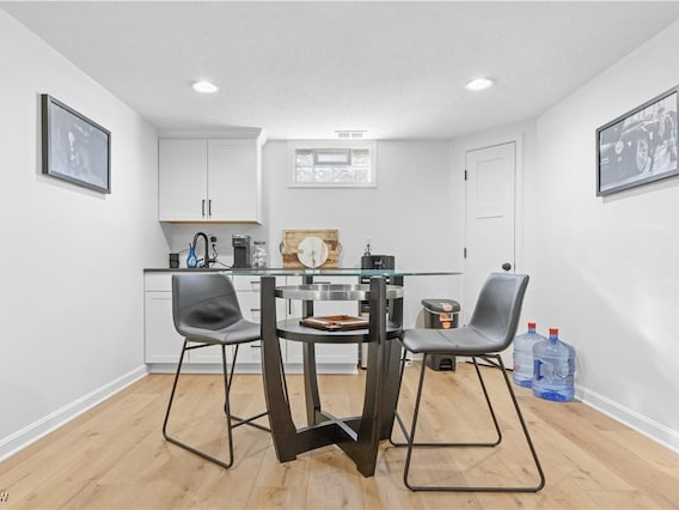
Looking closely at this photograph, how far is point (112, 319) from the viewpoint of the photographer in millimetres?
3011

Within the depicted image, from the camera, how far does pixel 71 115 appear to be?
2.48m

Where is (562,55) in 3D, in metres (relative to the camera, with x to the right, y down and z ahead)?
(1.39, -1.24, 2.57)

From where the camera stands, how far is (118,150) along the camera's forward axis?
10.3 ft

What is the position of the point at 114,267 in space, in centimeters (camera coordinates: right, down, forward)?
(-174, 10, 303)

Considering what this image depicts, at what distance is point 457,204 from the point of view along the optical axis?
4.35m

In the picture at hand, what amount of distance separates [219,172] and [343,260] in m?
1.58

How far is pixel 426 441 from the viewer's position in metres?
2.23

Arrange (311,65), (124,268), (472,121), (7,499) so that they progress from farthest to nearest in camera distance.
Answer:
(472,121), (124,268), (311,65), (7,499)

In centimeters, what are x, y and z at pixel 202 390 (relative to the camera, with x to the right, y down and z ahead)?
(-107, 105, 309)

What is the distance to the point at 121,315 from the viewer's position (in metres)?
3.14

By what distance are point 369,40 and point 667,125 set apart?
168 cm

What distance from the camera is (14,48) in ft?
6.78

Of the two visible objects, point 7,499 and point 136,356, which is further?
point 136,356

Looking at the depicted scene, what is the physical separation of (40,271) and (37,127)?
817mm

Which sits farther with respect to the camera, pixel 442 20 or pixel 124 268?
pixel 124 268

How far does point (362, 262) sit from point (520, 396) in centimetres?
188

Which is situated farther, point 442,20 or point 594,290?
point 594,290

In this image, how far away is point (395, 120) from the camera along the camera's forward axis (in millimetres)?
3734

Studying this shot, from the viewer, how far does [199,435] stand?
2.26 meters

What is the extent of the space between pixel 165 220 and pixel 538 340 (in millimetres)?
3611

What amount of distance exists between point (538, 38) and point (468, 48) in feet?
1.25

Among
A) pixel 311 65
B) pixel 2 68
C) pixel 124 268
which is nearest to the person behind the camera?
pixel 2 68
